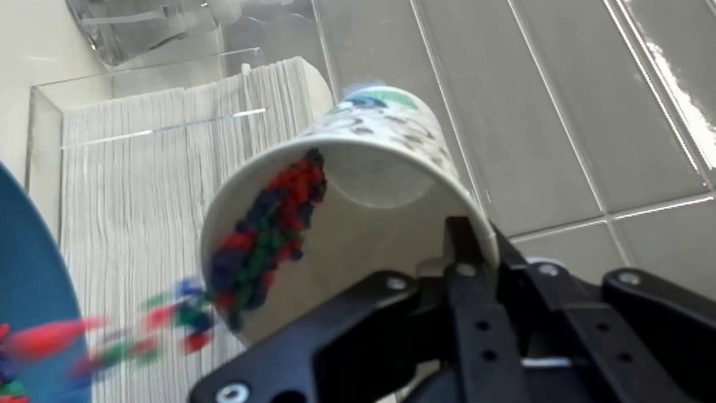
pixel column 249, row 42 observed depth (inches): 19.6
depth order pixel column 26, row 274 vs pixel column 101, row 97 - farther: pixel column 101, row 97
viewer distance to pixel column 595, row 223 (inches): 16.5
